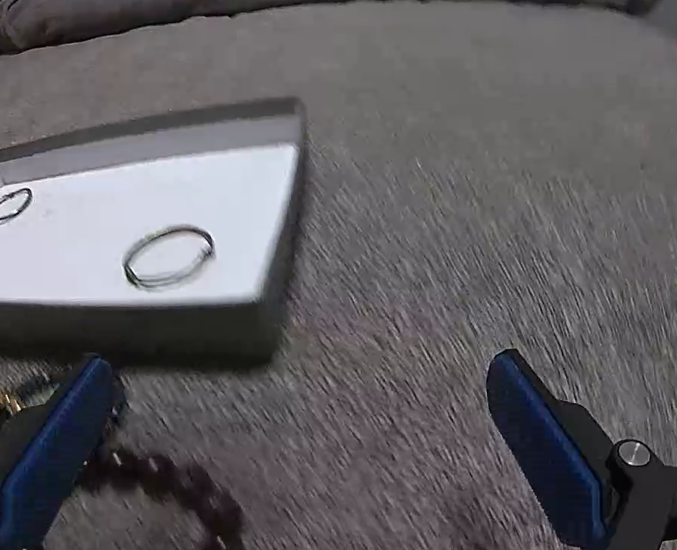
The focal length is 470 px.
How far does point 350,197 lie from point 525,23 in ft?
1.71

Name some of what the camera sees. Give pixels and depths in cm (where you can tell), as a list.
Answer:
- shallow grey tray (75, 314): 16.0 cm
- dark bead bracelet (143, 529)
- bed cover (529, 264): 20.2 cm

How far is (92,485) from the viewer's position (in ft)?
0.48

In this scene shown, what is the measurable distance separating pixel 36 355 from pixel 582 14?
2.869 feet

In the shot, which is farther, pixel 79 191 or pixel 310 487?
pixel 79 191

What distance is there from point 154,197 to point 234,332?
161mm

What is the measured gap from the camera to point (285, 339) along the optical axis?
18.4 centimetres

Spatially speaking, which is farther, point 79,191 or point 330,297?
point 79,191

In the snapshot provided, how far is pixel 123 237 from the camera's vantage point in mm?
253

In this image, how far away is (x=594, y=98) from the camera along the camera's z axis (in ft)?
1.17

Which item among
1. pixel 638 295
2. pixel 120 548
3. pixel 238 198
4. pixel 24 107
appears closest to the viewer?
pixel 120 548

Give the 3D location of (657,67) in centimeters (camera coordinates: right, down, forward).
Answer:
(40.1, -23.8, 43.1)

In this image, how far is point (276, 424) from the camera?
15.9cm

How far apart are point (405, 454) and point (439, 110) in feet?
0.94

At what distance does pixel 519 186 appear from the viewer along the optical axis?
0.26 metres

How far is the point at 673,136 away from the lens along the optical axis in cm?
29.5

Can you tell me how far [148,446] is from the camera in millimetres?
154

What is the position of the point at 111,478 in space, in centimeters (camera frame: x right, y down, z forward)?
(-8.1, 7.8, 14.6)
